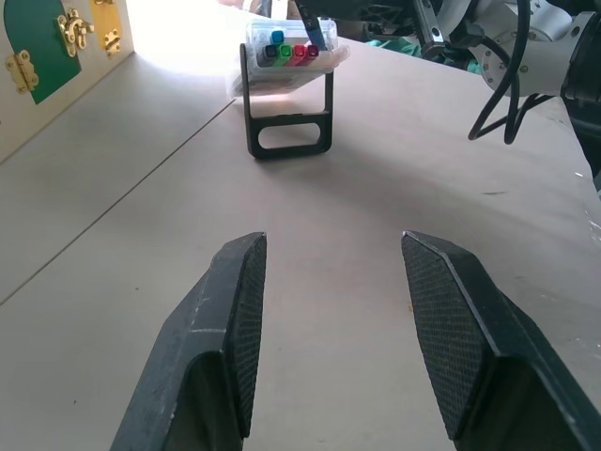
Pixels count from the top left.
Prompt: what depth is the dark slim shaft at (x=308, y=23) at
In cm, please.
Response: 24.6

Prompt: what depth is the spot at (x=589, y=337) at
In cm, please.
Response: 23.5

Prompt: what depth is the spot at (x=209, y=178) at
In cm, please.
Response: 29.5

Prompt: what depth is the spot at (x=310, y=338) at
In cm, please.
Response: 20.6

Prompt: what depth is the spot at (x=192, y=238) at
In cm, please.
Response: 24.8

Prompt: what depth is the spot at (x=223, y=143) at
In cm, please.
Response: 33.2

